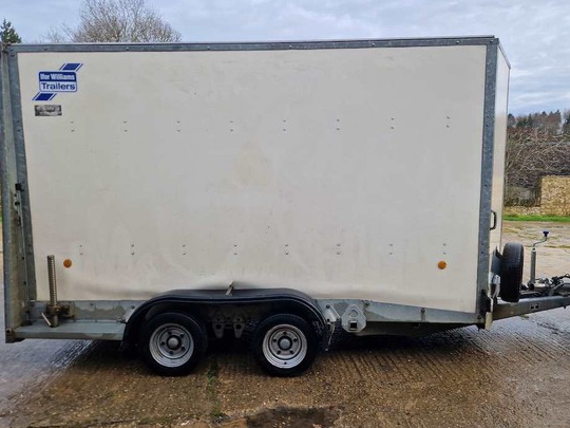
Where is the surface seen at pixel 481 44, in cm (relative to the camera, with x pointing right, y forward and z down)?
(171, 416, -147)

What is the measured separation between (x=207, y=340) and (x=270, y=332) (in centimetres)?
60

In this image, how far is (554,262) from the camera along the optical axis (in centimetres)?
1052

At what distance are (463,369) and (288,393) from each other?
5.83 feet

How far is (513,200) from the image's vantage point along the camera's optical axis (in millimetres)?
23987

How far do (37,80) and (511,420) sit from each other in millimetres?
4847

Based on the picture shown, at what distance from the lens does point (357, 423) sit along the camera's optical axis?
145 inches

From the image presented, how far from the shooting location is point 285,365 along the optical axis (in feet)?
14.5

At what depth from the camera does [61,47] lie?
423cm

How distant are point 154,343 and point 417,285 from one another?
2.46m

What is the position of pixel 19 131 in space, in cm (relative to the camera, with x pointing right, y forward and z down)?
(-237, 430, -73)

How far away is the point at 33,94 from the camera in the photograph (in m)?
4.27

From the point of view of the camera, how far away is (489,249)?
434 cm

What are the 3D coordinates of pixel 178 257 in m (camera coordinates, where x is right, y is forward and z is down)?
(-0.97, 4.38, 0.39)

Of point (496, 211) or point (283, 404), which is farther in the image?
point (496, 211)

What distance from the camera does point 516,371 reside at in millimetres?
4616

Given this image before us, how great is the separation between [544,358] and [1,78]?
5843mm

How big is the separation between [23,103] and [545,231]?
6.05 metres

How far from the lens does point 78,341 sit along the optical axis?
5.46m
